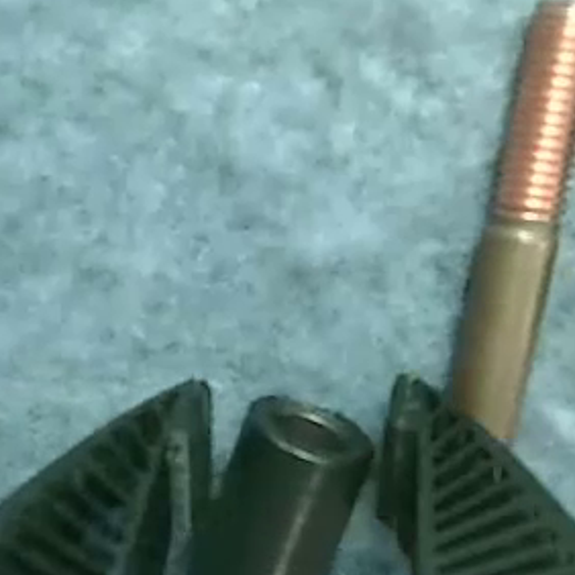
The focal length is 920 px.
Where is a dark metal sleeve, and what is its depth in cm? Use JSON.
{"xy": [300, 463], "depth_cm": 11.4}
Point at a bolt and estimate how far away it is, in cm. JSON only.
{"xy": [512, 268], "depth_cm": 11.4}
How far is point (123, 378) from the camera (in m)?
0.13
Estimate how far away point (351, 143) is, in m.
0.12
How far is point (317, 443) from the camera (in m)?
0.12
